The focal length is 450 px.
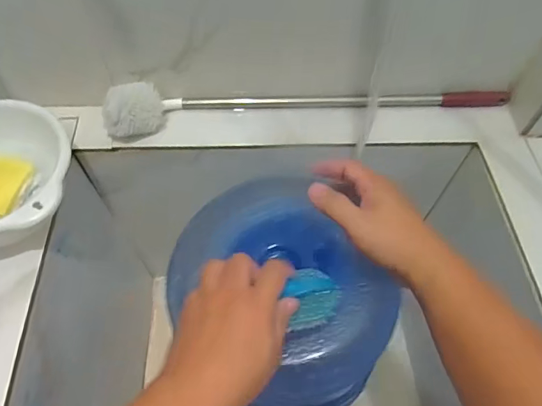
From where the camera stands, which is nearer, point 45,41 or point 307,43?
point 45,41

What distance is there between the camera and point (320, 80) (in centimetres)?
70.2

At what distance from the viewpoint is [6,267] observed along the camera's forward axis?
52.9 centimetres

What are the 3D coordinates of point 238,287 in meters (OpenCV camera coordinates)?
(-0.029, 0.074, 0.388)

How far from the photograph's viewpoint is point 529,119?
644 mm

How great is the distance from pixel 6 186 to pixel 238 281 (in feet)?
1.114

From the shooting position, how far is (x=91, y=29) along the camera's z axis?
1.904ft

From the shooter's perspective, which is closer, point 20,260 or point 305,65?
point 20,260

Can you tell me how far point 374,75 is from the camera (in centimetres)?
69.6

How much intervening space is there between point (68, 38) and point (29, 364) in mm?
407

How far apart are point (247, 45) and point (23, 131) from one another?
13.22 inches

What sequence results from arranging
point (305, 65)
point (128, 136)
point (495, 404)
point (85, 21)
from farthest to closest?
point (305, 65)
point (128, 136)
point (85, 21)
point (495, 404)

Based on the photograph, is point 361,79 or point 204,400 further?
point 361,79

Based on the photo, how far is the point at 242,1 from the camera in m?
0.646

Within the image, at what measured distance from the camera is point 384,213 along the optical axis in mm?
406

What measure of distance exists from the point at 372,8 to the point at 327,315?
0.466 meters

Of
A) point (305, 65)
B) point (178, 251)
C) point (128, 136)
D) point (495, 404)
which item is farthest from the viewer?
point (305, 65)

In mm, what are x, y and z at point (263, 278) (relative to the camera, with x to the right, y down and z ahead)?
(-7, 66, 389)

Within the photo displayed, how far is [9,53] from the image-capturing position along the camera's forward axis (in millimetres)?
564

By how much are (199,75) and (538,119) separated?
19.14 inches

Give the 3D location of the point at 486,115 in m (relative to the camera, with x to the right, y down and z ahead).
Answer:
(0.320, -0.130, 0.672)

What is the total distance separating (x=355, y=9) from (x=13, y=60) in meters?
0.480

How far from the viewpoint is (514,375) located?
0.294m
